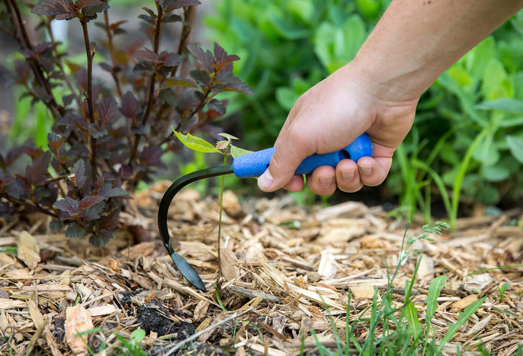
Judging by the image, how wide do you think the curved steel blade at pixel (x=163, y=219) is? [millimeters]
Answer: 78 mm
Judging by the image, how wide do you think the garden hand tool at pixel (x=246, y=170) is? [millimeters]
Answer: 114 mm
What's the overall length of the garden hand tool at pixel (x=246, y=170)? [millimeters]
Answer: 192 mm
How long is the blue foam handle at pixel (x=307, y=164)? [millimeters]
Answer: 118 mm
